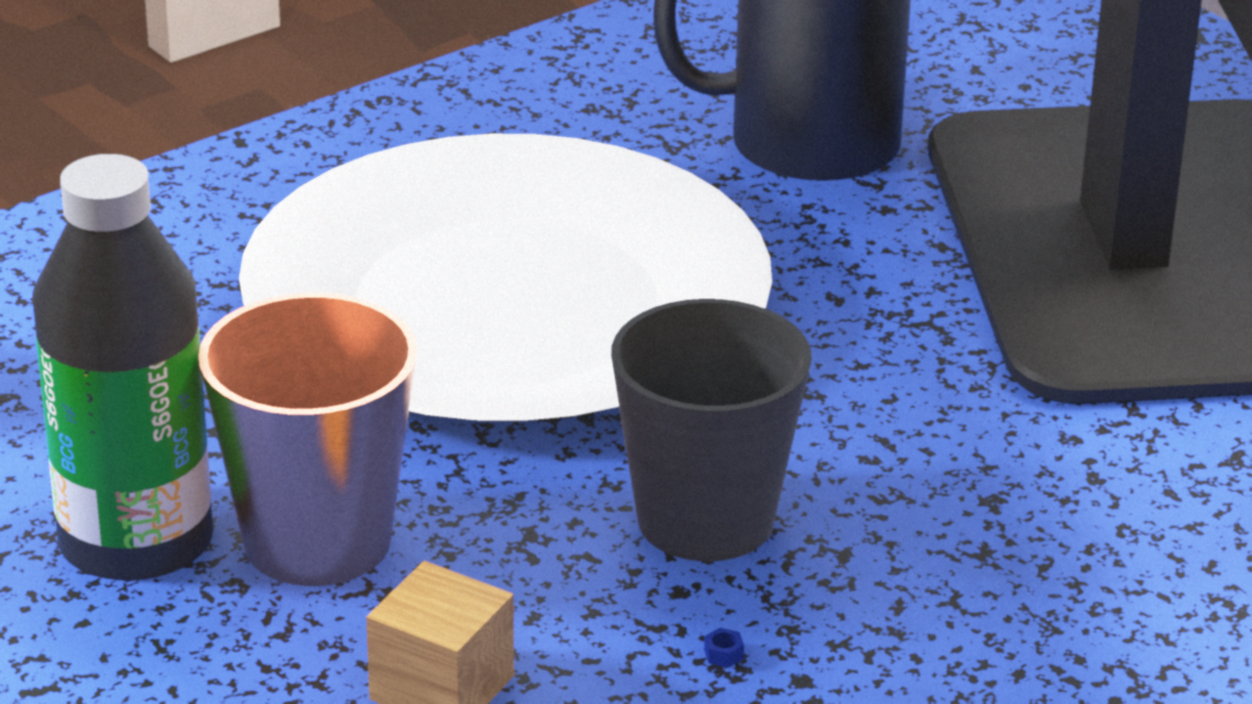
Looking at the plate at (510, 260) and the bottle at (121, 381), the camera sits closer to the bottle.
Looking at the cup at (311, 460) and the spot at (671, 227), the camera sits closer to the cup at (311, 460).
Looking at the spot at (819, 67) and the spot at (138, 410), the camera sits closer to the spot at (138, 410).
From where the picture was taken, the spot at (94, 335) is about 1.14m away.
